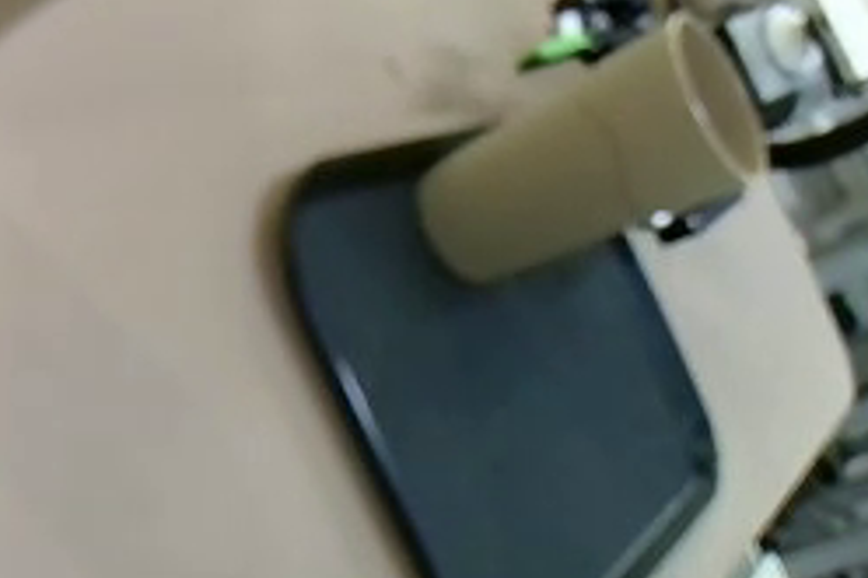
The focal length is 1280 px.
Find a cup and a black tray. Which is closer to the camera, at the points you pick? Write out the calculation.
Cup: at (649, 134), depth ≈ 55.3 cm
Black tray: at (526, 418), depth ≈ 65.8 cm
Compare the depths: 55.3 < 65.8
Closer to the camera: cup
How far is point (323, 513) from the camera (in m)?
0.505
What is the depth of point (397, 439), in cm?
56.0
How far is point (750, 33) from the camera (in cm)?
68.1
